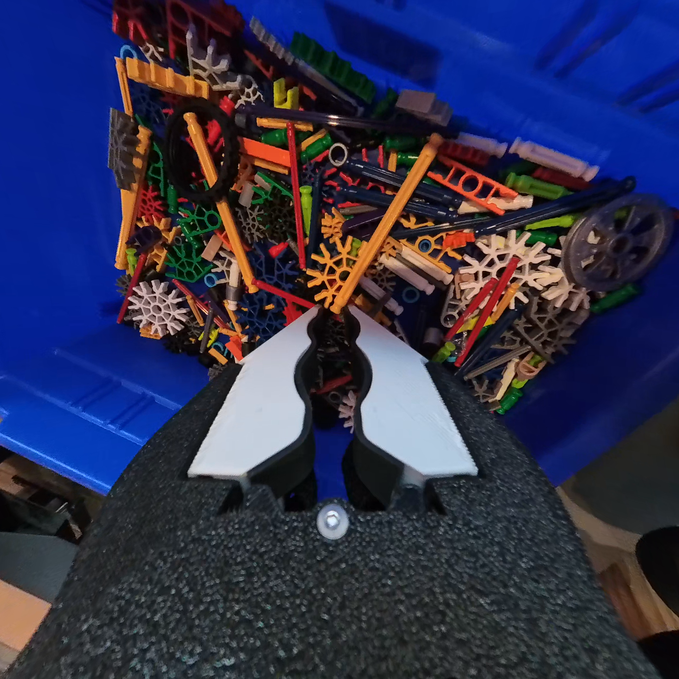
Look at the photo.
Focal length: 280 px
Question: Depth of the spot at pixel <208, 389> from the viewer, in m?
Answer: 0.086 m

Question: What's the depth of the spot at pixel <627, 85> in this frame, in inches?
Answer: 2.7 in

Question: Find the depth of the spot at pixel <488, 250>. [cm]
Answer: 13.1 cm

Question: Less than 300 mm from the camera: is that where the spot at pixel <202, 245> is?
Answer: yep

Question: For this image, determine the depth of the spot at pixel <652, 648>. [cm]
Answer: 22.8 cm

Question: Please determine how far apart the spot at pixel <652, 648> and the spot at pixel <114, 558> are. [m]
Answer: 0.399 m

